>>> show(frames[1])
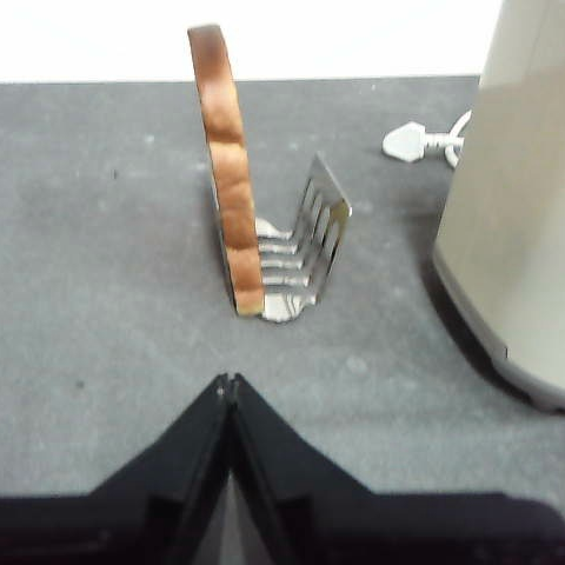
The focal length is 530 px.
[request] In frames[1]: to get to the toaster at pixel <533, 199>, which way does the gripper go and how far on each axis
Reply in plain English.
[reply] 0.128 m to the right, 0.026 m up and 0.109 m forward to reach the toaster at pixel <533, 199>.
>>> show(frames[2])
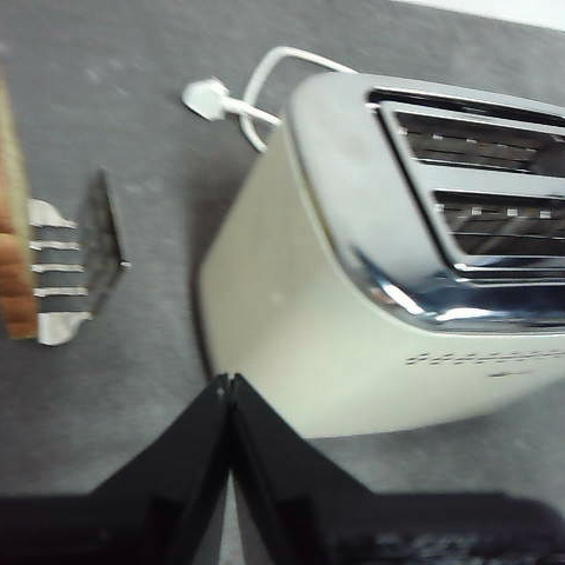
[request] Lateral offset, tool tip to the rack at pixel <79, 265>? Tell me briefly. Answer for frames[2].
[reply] Just about 0.105 m to the left.
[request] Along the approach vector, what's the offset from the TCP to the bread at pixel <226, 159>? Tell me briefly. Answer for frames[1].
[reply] Around 0.144 m to go.
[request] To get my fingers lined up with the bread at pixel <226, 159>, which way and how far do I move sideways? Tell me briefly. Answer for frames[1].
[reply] Around 0.001 m to the left.
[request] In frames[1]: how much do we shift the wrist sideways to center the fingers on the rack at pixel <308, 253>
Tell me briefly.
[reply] About 0.054 m to the right, I think.
